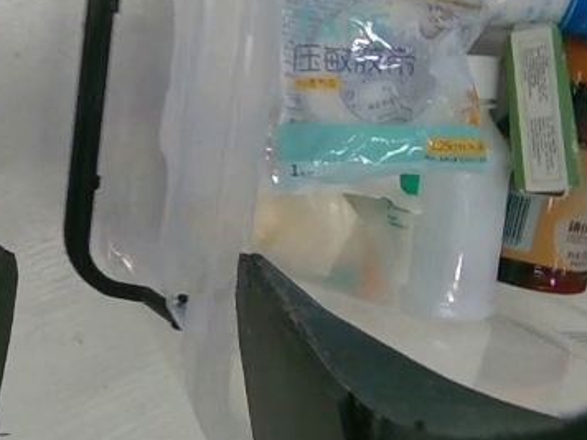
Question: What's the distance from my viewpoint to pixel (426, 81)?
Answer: 239 millimetres

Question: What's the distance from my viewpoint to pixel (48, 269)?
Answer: 258 millimetres

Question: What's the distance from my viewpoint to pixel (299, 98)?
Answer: 224 millimetres

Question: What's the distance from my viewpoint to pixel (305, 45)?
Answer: 224 millimetres

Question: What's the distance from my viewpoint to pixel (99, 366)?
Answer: 277 millimetres

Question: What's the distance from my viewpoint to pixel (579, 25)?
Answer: 274 millimetres

